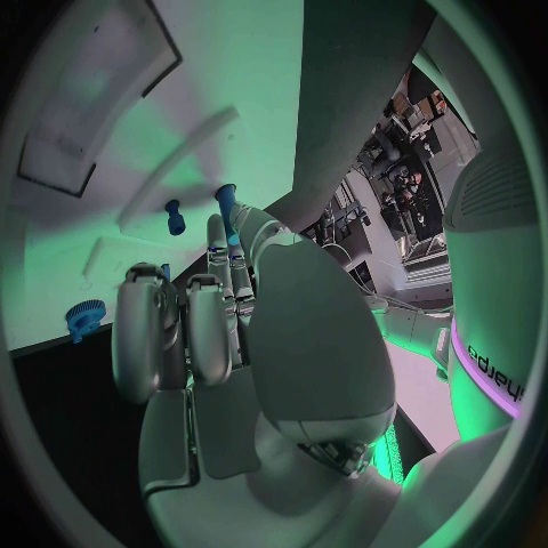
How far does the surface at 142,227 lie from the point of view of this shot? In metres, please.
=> approximately 0.098 metres
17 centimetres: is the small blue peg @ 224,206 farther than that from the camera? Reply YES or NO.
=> NO
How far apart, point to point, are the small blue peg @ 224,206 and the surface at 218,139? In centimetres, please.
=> approximately 5.1 centimetres
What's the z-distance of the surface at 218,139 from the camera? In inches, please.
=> approximately 3.2 inches
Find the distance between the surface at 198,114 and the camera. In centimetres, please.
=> approximately 6.0 centimetres
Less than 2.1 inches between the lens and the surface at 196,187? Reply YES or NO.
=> NO
